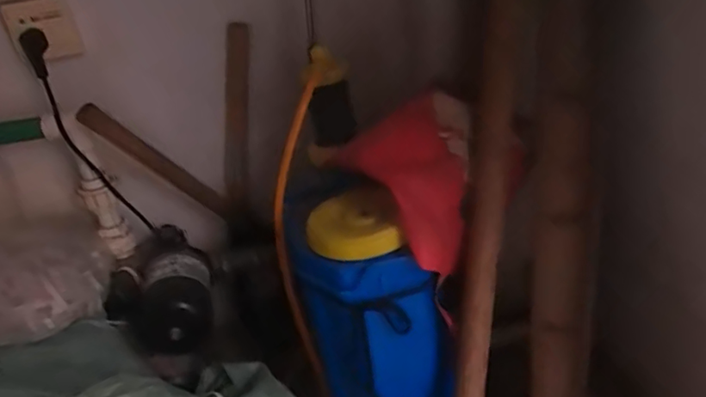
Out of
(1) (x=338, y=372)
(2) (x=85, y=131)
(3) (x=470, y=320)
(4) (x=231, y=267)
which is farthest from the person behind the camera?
(4) (x=231, y=267)

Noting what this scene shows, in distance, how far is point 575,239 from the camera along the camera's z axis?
719 millimetres

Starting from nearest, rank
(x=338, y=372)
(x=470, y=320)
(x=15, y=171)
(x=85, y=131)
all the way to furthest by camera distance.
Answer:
(x=470, y=320)
(x=338, y=372)
(x=85, y=131)
(x=15, y=171)

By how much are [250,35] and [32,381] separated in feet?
1.912

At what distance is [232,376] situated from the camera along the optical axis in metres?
0.783

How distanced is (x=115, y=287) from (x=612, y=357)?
2.365 feet

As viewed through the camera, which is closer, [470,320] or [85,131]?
[470,320]

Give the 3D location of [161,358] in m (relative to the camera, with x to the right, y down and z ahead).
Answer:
(-0.295, 0.247, 0.916)

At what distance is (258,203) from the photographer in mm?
1053

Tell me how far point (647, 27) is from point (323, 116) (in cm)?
41.5

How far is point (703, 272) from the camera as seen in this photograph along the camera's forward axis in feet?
2.393

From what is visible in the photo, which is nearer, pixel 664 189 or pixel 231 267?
pixel 664 189

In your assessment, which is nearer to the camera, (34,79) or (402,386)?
(402,386)

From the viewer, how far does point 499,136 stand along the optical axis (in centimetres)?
63.6

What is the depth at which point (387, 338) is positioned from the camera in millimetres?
658

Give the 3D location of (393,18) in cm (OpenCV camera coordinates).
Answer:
(6.2, -27.2, 89.7)

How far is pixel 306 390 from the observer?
1.080 meters

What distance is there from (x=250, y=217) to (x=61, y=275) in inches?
12.71

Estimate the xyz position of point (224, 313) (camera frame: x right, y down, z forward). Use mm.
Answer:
(-227, 203, 1049)

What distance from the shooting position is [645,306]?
0.765 metres

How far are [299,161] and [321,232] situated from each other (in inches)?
6.31

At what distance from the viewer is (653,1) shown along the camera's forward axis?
0.706 m

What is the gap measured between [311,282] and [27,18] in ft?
1.857
